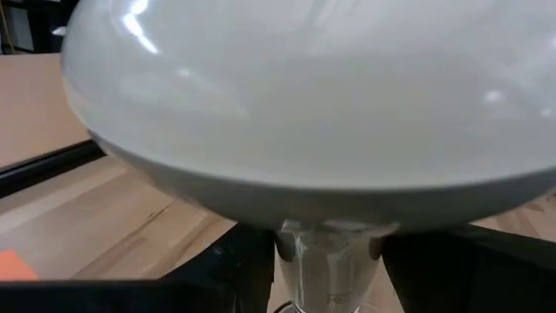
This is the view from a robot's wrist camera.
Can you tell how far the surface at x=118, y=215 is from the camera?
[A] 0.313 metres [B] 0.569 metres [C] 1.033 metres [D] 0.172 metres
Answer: [A]
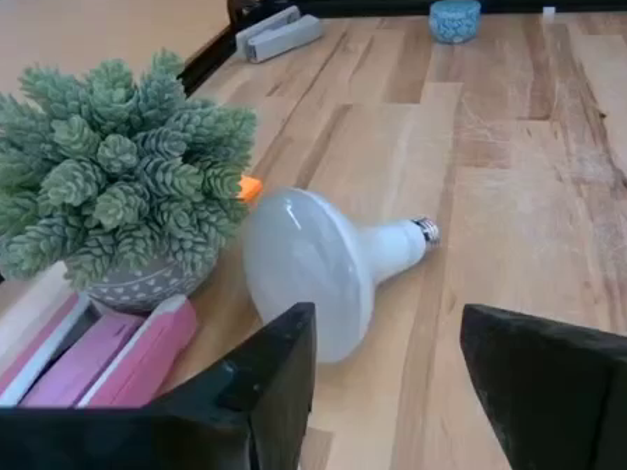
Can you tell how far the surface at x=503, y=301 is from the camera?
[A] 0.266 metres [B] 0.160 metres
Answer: [A]
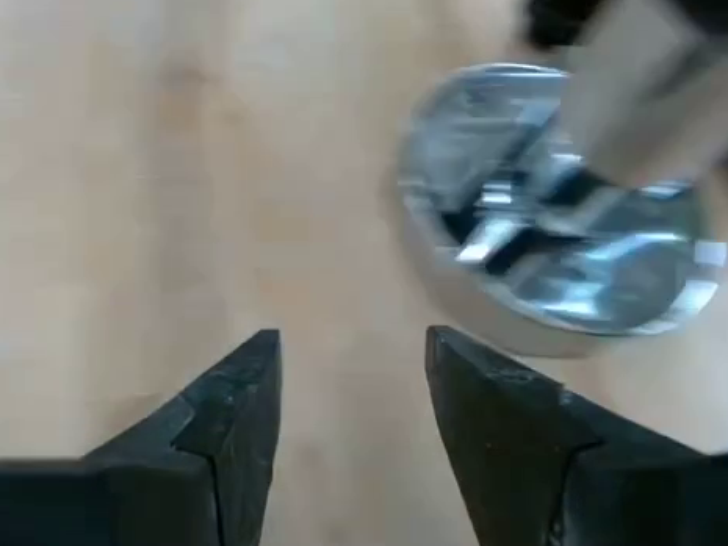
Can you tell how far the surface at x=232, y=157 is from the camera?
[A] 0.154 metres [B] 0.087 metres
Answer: [A]
